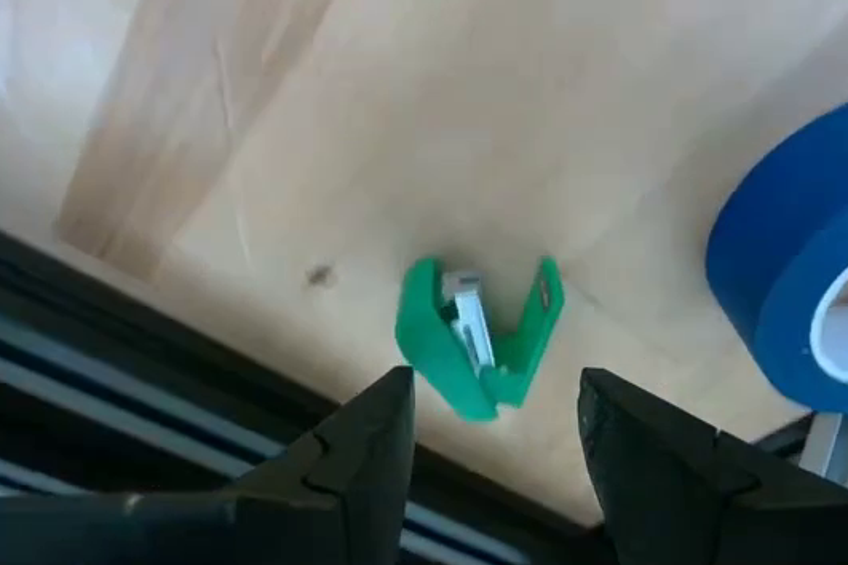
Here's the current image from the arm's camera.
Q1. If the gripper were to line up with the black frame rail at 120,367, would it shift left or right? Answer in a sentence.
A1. To line up with the black frame rail at 120,367, the gripper must shift left.

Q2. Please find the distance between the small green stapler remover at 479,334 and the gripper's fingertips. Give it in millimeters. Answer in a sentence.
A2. The small green stapler remover at 479,334 is located 11 mm from the end effector's fingertips.

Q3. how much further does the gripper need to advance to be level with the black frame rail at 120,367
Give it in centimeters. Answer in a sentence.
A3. Along the gripper's pointing direction, the black frame rail at 120,367 lies ahead of the fingertips by 1.3 cm.

